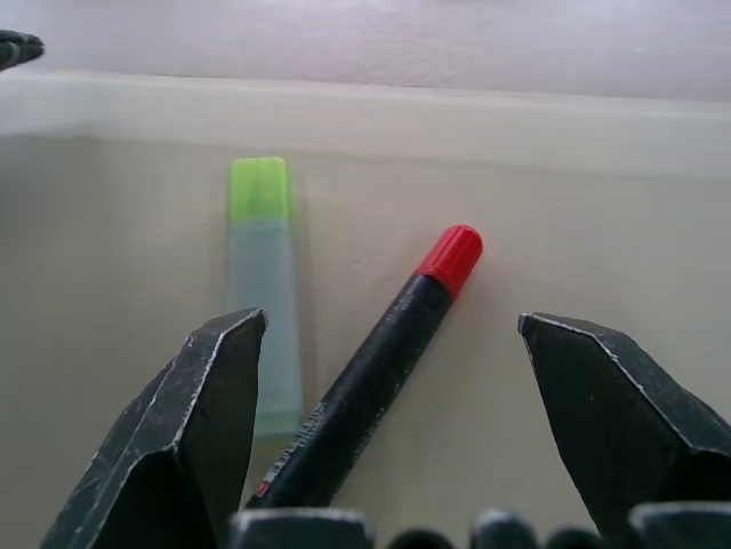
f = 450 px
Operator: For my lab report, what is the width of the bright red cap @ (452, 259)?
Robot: 1.5 centimeters
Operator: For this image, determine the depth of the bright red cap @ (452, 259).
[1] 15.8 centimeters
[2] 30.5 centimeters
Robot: [1]
